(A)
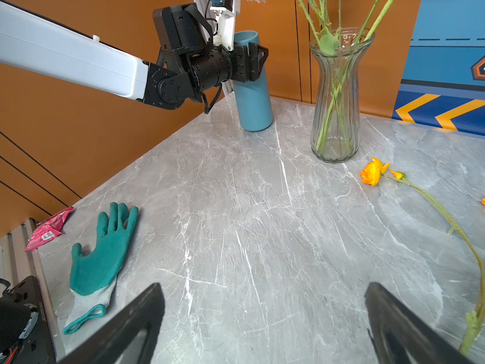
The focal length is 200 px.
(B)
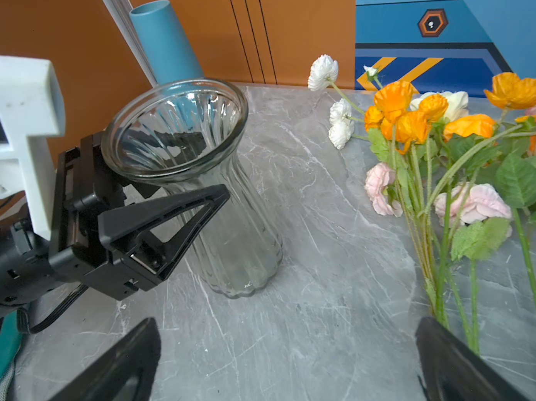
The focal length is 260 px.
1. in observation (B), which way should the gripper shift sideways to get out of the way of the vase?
right
